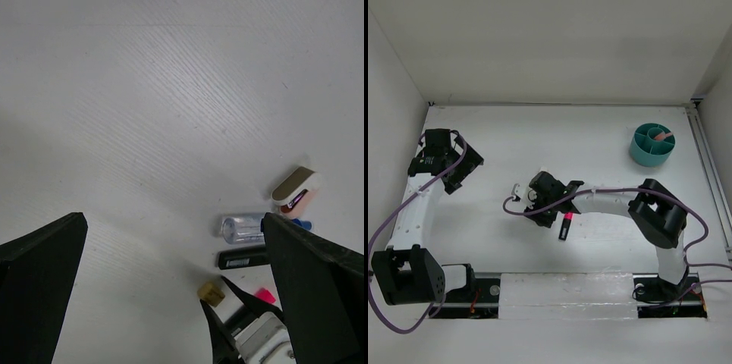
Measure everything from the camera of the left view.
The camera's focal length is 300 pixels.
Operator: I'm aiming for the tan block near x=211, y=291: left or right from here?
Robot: right
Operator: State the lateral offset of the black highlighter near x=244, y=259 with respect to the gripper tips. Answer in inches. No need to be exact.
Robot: 3 in to the right
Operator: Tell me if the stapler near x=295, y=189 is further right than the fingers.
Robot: yes
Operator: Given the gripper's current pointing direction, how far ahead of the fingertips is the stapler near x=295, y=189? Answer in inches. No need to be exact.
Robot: ~5 in
